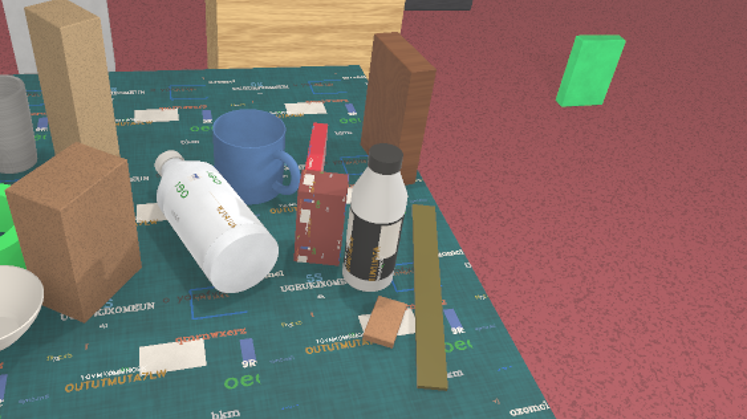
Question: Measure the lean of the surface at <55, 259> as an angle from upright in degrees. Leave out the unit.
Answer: 0

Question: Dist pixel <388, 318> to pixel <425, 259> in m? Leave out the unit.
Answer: 0.10

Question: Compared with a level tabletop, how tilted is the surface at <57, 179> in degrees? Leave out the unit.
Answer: 0

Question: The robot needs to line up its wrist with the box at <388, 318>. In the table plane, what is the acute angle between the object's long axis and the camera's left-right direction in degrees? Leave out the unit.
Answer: 74

